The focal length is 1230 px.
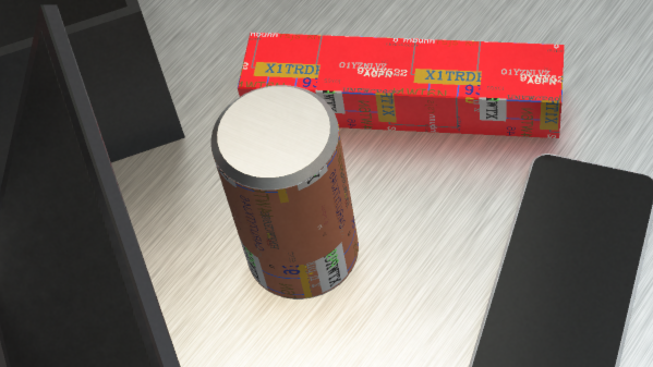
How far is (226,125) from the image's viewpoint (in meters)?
0.636

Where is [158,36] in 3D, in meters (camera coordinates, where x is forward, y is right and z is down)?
(0.840, -0.114, -0.100)

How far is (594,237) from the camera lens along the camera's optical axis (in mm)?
705

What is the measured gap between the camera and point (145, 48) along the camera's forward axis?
2.344 feet

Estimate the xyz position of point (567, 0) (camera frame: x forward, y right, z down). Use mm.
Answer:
(819, 161, -123)

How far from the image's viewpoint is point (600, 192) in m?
0.722

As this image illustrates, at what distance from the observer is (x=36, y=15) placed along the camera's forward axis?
0.859m

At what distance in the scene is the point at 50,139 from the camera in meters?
0.590

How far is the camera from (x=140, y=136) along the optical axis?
77.4 cm

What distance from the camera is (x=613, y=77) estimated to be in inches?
30.63

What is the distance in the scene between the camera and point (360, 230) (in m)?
0.735
